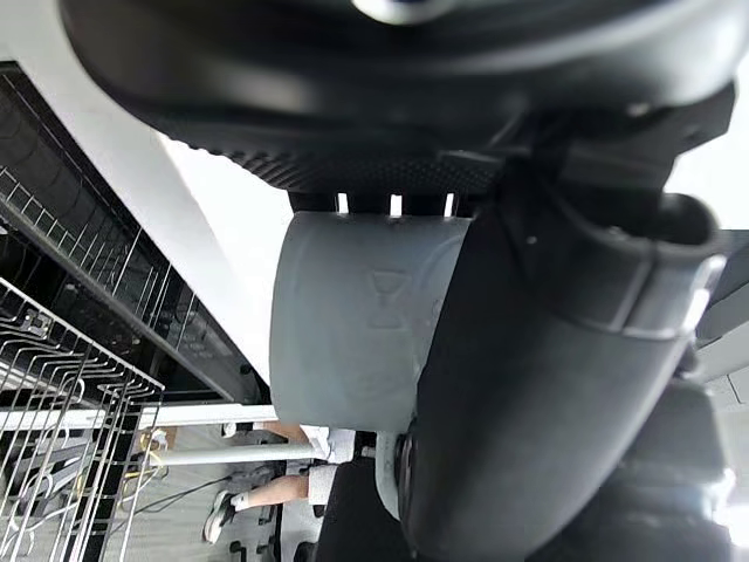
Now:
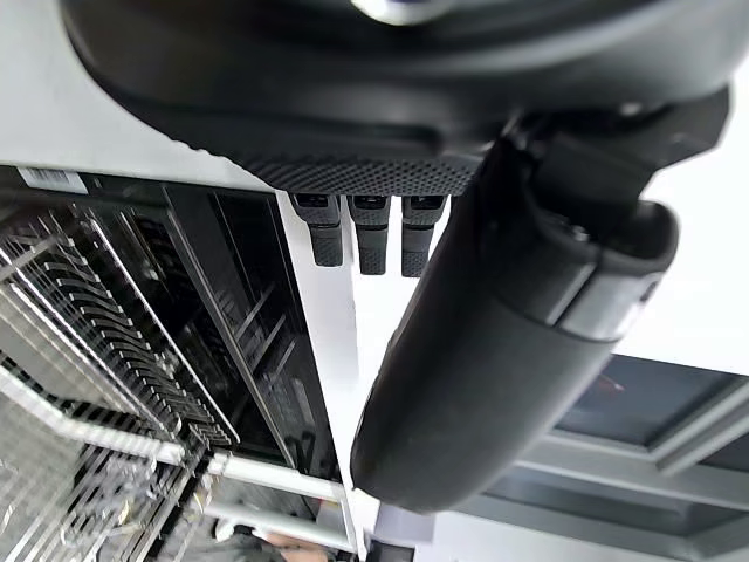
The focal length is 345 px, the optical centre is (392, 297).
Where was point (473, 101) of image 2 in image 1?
on the gripper
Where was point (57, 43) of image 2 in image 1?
out of view
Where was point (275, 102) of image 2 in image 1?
on the gripper
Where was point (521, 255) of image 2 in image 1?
on the gripper
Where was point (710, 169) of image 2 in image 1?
out of view
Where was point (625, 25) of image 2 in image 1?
on the gripper
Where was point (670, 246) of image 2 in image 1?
on the gripper
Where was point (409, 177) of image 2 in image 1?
on the gripper
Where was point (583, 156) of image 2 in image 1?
on the gripper
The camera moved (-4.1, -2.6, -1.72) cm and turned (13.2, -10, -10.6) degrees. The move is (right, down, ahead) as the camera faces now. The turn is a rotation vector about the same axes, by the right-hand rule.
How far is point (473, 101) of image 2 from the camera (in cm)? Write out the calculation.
Match in image 1: it moves with the camera, so can't triangulate
Depth ≈ 4.5 cm
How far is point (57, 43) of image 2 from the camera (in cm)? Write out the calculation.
Match in image 1: out of view, so can't triangulate
Depth ≈ 15.7 cm
